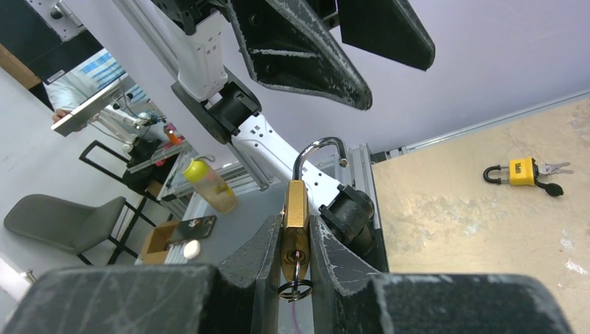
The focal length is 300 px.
Does the camera see the spot at pixel 524,261 from a shorter distance than the spot at pixel 43,190?
yes
depth from camera for the spot at pixel 436,84
Give it in meters. Use a full sentence.
The spot at pixel 436,84 is at a depth of 0.655 m.
Measure the straight-line distance from the spot at pixel 107,162 to the spot at pixel 540,190. Give it in meters. Use a full sentence.
The Euclidean distance from the spot at pixel 107,162 to the spot at pixel 540,190 measures 2.323 m.
As seen in the photo, which lies farther from the camera: the spot at pixel 540,190 or the spot at pixel 107,162? Use a full sentence.
Between the spot at pixel 107,162 and the spot at pixel 540,190, the one that lies farther from the camera is the spot at pixel 107,162.
Depth reading at the spot at pixel 277,255 (meters)? Use a full sentence.
The distance between the lens and the spot at pixel 277,255 is 0.102 m.
